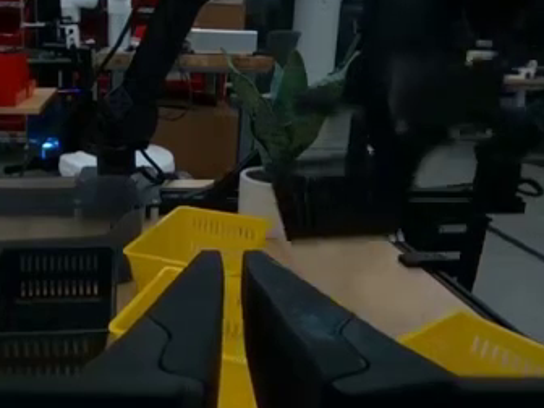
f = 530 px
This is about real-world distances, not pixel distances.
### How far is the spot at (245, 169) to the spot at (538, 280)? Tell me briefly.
About 218.2 cm apart.

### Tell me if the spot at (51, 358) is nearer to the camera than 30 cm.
Nope.

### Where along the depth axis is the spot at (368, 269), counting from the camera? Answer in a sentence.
The spot at (368, 269) sits about 63.0 cm away.

